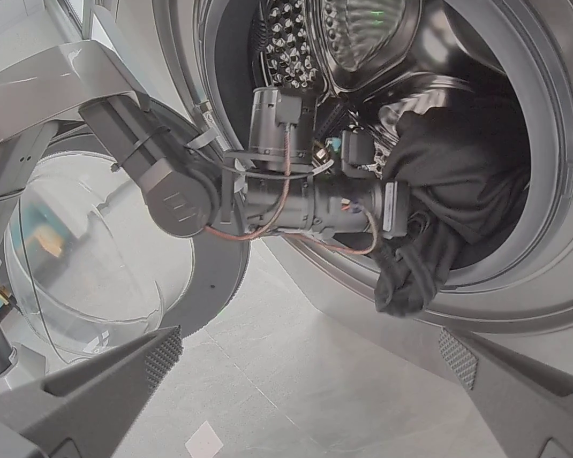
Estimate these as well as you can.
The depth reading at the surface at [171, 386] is 28.4 inches.
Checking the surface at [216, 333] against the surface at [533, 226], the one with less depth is the surface at [533, 226].
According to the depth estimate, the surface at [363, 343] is 22.2 inches from the camera.
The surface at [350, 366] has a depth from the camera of 21.4 inches.
